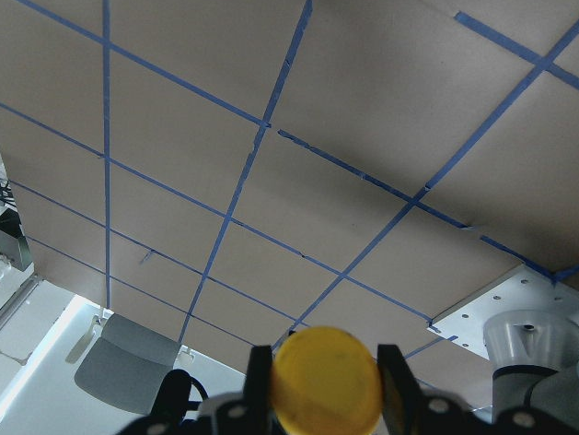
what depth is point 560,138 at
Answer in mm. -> 477 mm.
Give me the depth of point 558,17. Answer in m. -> 0.394 m.
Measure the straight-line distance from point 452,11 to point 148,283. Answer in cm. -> 93.0 cm.
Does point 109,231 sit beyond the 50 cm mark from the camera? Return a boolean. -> True
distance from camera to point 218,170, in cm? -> 70.0 cm.
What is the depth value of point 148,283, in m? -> 1.095 m.
